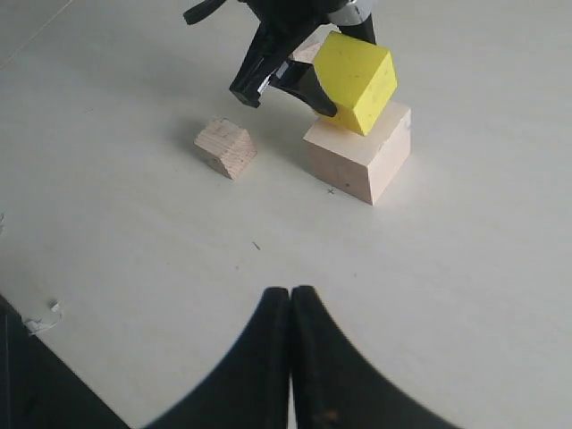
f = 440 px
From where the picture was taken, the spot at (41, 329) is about 50.9 cm away.
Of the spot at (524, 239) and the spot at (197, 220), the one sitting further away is the spot at (197, 220).
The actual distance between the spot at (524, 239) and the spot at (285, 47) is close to 29.4 cm.
